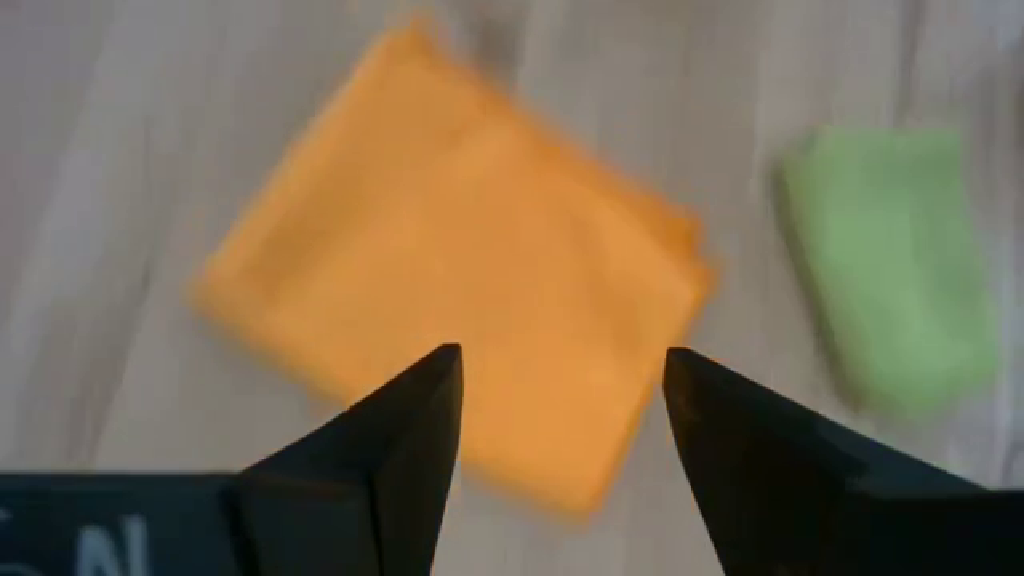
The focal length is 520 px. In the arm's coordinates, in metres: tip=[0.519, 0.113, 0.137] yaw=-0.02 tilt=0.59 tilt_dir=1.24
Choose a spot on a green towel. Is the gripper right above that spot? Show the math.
Green towel: pixel (876, 202)
Where the gripper would land: (473, 386)
Gap right in the picture ≈ 0.227 m
Gap up in the picture ≈ 0.105 m
Picture right, in the arm's axes = (cos(yaw), sin(yaw)) = (cos(-0.02), sin(-0.02)) = (1.000, -0.020)
Picture up, in the arm's axes = (-sin(yaw), cos(yaw)) = (0.020, 1.000)
Move = gap right · picture right + gap up · picture up = 0.227 · (1.000, -0.020) + 0.105 · (0.020, 1.000) = (0.229, 0.100) m
Goal = tip + move = (0.519, 0.113) + (0.229, 0.100) = (0.748, 0.213) m
Length of the move = √(0.229² + 0.100²) = 0.250 m
Lined up (within 0.02 m)? 0.250 ≥ 0.02, so no
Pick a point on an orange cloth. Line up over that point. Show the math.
Orange cloth: pixel (436, 231)
Where the gripper would land: (473, 386)
Gap right in the picture ≈ -0.020 m
Gap up in the picture ≈ 0.074 m
Picture right, in the arm's axes = (cos(yaw), sin(yaw)) = (cos(-0.02), sin(-0.02)) = (1.000, -0.020)
Picture up, in the arm's axes = (-sin(yaw), cos(yaw)) = (0.020, 1.000)
Move = gap right · picture right + gap up · picture up = -0.020 · (1.000, -0.020) + 0.074 · (0.020, 1.000) = (-0.019, 0.074) m
Goal = tip + move = (0.519, 0.113) + (-0.019, 0.074) = (0.500, 0.187) m
Length of the move = √((-0.019)² + 0.074²) = 0.076 m
Already lined up (within 0.02 m)? 0.076 ≥ 0.02, so no
